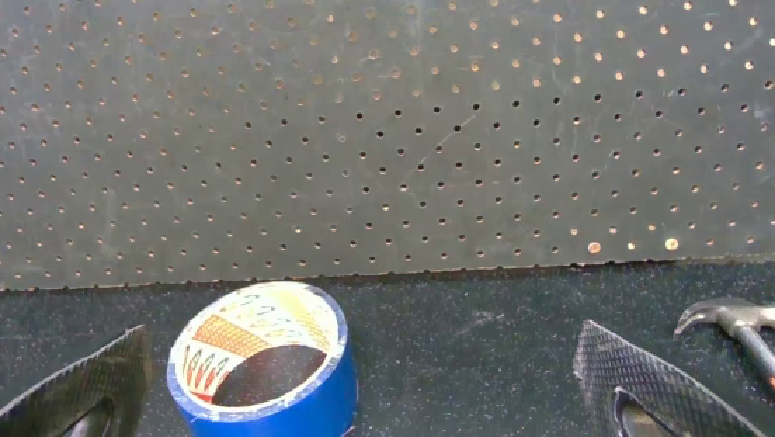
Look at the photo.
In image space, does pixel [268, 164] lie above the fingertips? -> yes
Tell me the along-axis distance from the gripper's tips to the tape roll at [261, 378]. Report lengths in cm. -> 11.3 cm
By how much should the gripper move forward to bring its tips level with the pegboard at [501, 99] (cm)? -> 21.8 cm
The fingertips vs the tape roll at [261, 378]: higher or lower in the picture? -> higher
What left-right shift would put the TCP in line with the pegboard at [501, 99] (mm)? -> right by 85 mm
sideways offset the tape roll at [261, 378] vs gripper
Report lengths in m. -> left by 0.063 m
